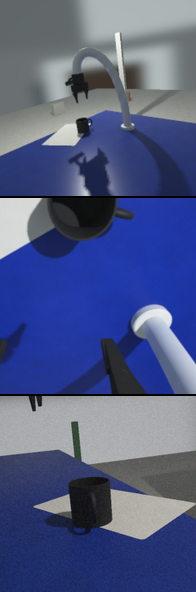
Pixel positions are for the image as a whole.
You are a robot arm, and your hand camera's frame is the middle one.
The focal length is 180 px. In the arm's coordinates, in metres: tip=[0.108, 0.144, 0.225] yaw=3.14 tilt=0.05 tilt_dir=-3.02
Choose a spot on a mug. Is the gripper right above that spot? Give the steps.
Mug: pixel (84, 216)
Spot straight below the gripper: (57, 250)
Offset right in the image ≈ 0.049 m
Offset up in the image ≈ 0.056 m
Image right, in the arm's axes = (cos(yaw), sin(yaw)) = (cos(3.14), sin(3.14)) = (-1.000, 0.002)
Image up, in the arm's axes = (-sin(yaw), cos(yaw)) = (-0.002, -1.000)
Move = offset right × image right + offset up × image up = 0.049 × (-1.000, 0.002) + 0.056 × (-0.002, -1.000) = (-0.049, -0.056) m
Target = tip + move = (0.108, 0.144) + (-0.049, -0.056) = (0.059, 0.088) m
Distance to move = √((-0.049)² + (-0.056)²) = 0.074 m
Lined up (within 0.02 m)? 0.074 ≥ 0.02, so no
